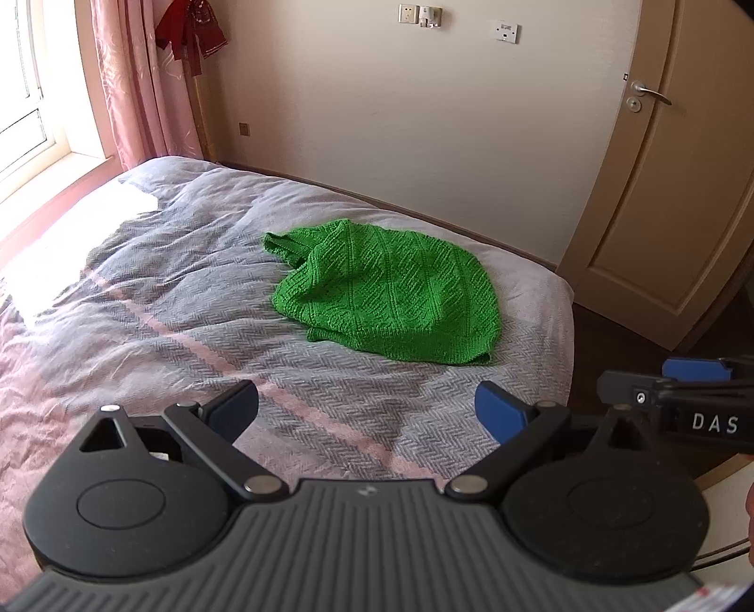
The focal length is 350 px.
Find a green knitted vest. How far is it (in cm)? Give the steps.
Position in the image: (406, 296)
Edge pixels: (288, 274), (498, 312)
Span in pixels = √((498 − 288)² + (312 − 274)²) = 213 px
Real span ≈ 39.1 cm
Distance = focal length × real span / span in pixels = 350 × 39.1 / 213 = 64.2 cm
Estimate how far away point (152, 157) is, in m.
1.540
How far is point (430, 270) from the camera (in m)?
0.666
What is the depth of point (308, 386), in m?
0.519
